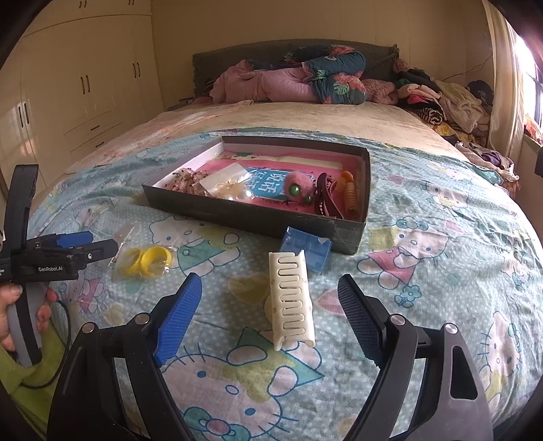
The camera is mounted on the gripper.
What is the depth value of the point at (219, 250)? Approx. 209 mm
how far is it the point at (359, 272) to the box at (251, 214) Approx. 119 mm
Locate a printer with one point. I can't answer that: there isn't a printer in the photo.
